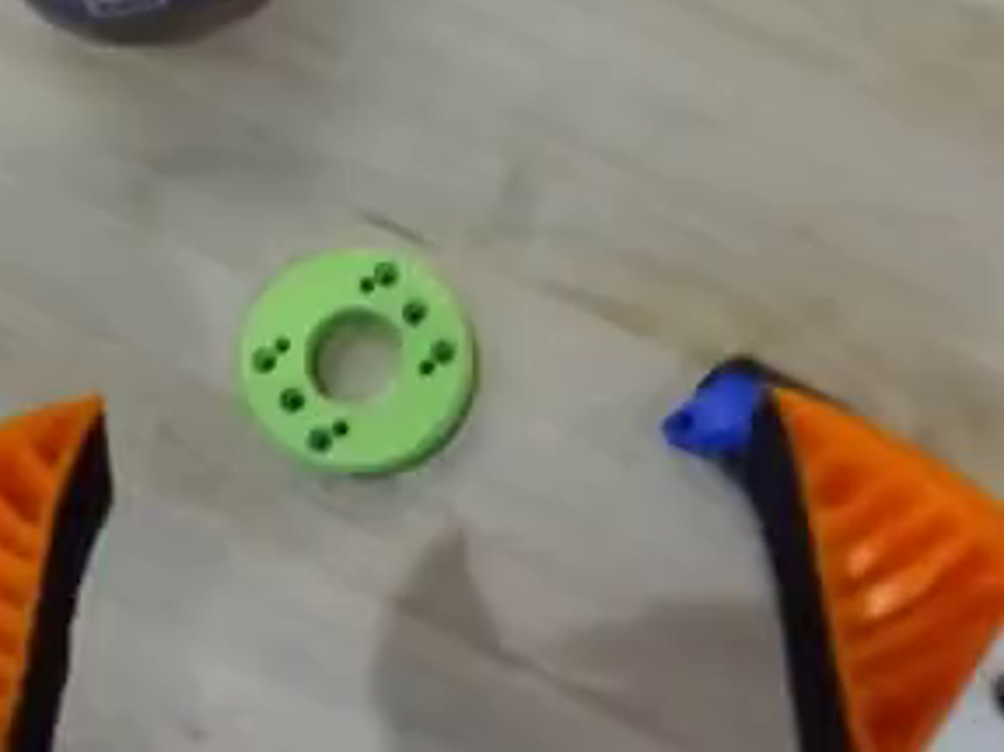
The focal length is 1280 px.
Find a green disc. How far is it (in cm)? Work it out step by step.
Position in the image: (369, 438)
Endpoints: (243, 360), (474, 360)
Apparent span = 474 - 243 = 231 px
True span: about 8.9 cm
Distance = focal length * true span / apparent span = 1280 * 8.9 / 231 = 49.3 cm
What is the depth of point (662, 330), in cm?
49.8
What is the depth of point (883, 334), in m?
0.490
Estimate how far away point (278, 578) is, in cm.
49.3
